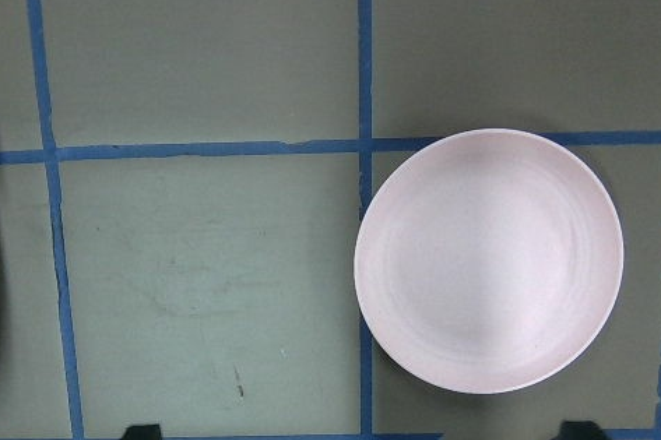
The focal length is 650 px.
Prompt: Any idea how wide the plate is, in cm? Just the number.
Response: 19.7

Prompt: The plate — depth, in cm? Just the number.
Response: 50.4

